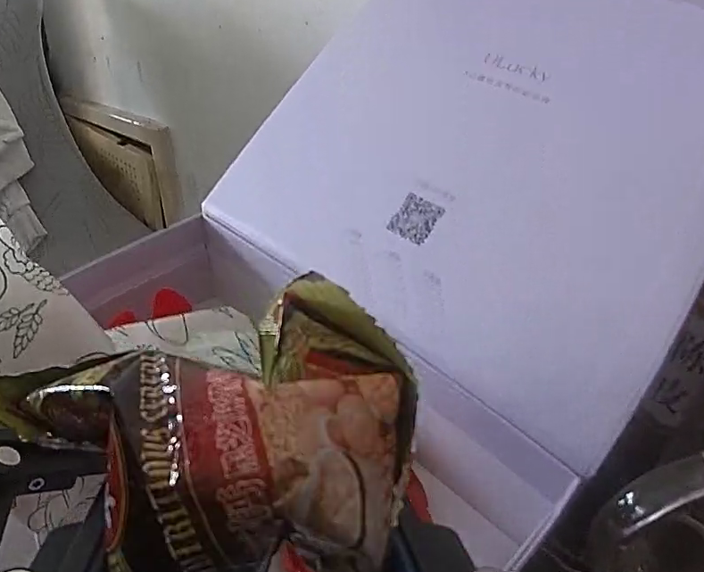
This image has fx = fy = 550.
> Tell me the distance between the camera and pixel (441, 520).
About 20.6 centimeters from the camera.
> How far back from pixel (688, 497) is pixel (421, 456) along the optical axis?
Estimated 9.9 centimeters.
> How far into the scene is pixel (201, 512), counting from the camera?
Maybe 7.5 centimeters.
